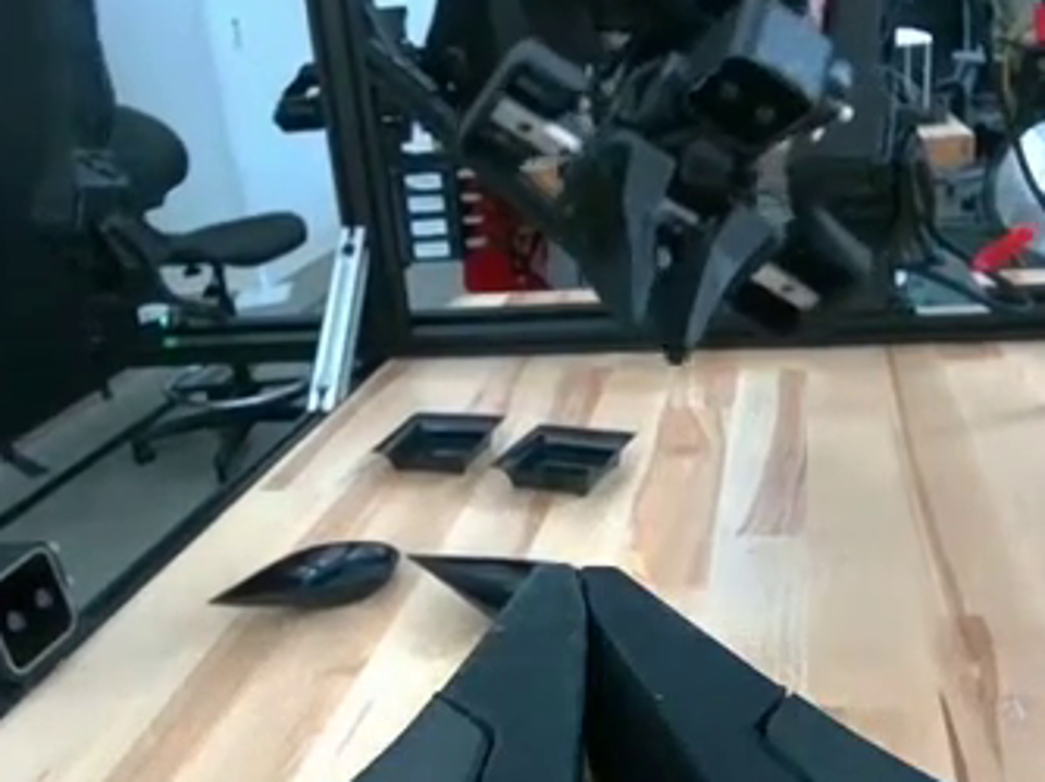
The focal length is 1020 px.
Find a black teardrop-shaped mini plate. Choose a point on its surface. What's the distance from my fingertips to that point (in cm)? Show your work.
Where the fingertips would meet: pixel (602, 630), depth ≈ 10.9 cm
Black teardrop-shaped mini plate: pixel (323, 577), depth ≈ 46.9 cm
Forward = object depth - fingertip depth = 46.9 - 10.9 = 36.0 cm
Right of the fingertips ≈ -9.3 cm
Down from the fingertips ≈ 3.6 cm
Straight-line distance = √(forward² + right² + down²) = √(36.0² + (-9.3)² + 3.6²) = 37.4 cm
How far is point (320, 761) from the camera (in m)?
0.37
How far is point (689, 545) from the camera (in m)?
0.48
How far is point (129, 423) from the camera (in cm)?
313.3
